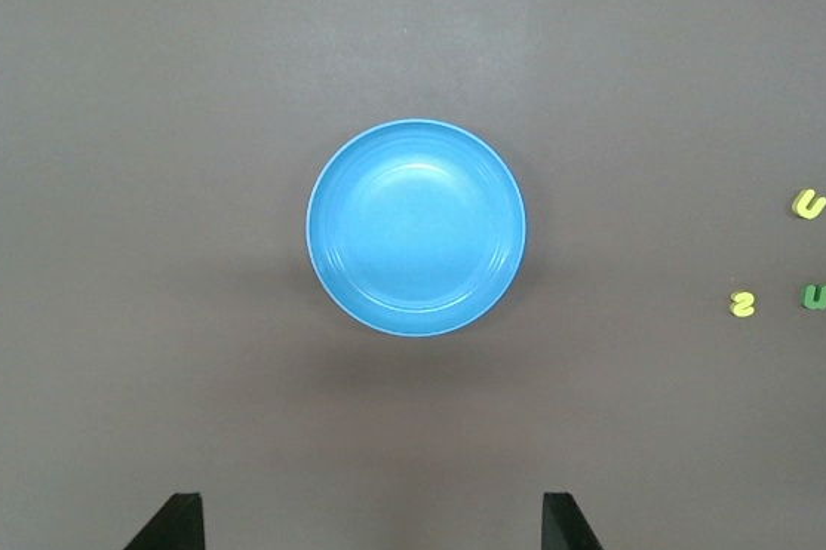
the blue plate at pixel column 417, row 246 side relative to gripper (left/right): Right
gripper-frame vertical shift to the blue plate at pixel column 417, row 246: 6.8 cm up
